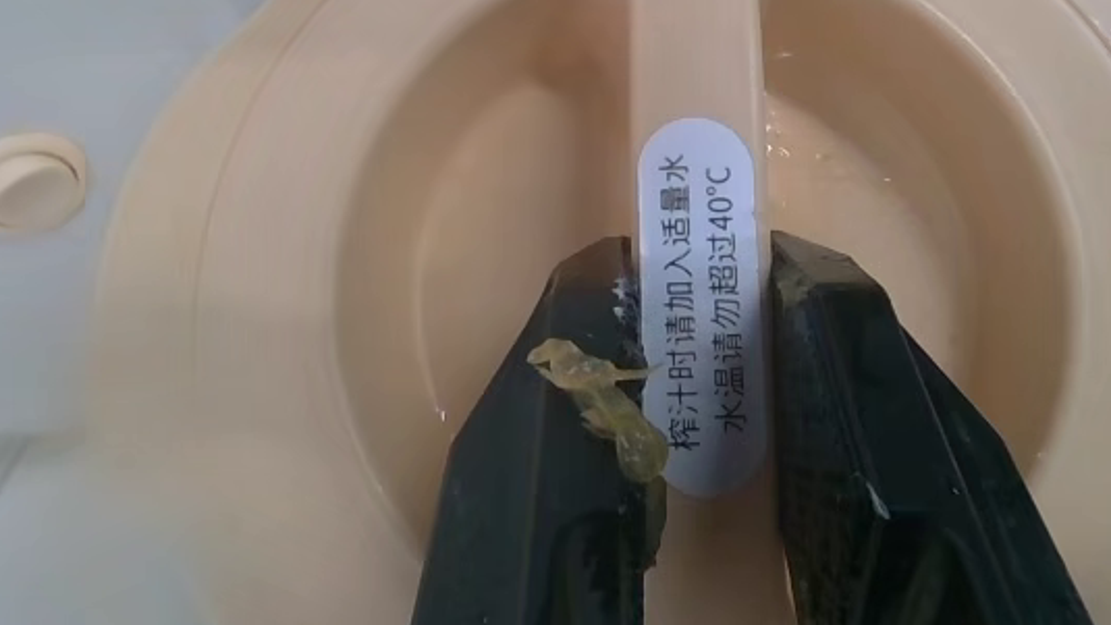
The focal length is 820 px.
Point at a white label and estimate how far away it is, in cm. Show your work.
Position in the image: (702, 324)
Edge pixels: (692, 119), (709, 494)
Size in the image = √((709 − 692)² + (494 − 119)²) = 375 px
Physical size ≈ 4.3 cm
Distance from the camera = focal length × physical size / size in the image = 820 × 4.3 / 375 = 9.4 cm
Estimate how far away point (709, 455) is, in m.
0.085
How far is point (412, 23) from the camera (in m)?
0.116
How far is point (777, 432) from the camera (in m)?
0.085
